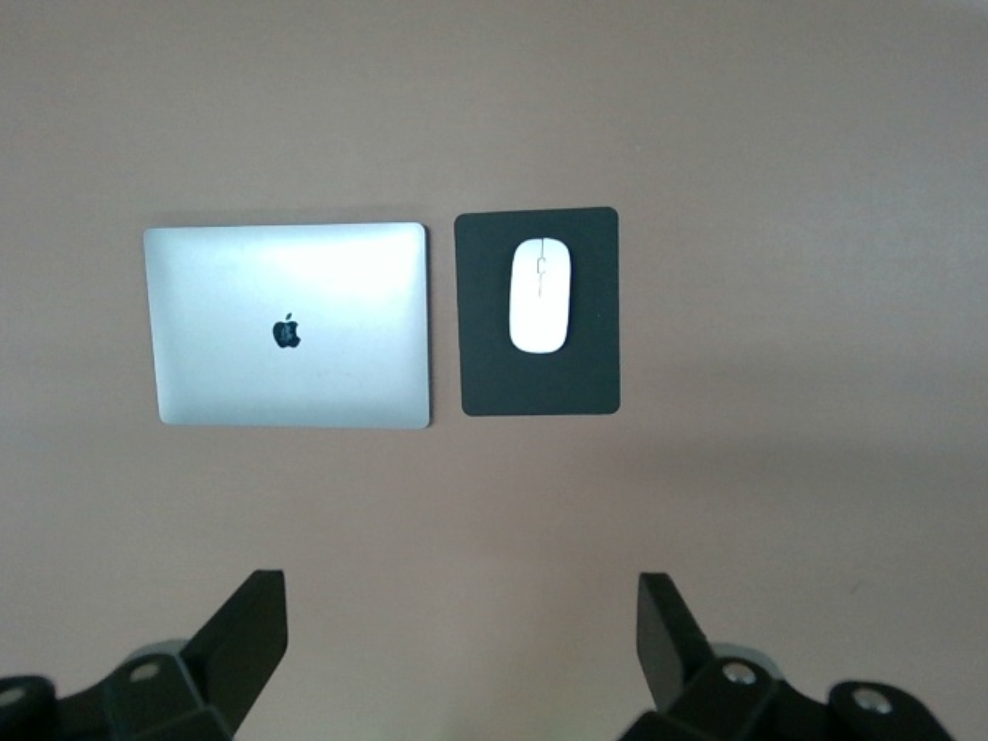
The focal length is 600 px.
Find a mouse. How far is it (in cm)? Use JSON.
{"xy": [541, 266], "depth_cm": 59.2}
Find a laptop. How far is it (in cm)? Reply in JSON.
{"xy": [286, 324], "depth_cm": 63.0}
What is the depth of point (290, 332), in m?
0.631
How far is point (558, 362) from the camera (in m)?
0.619
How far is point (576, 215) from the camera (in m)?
0.595
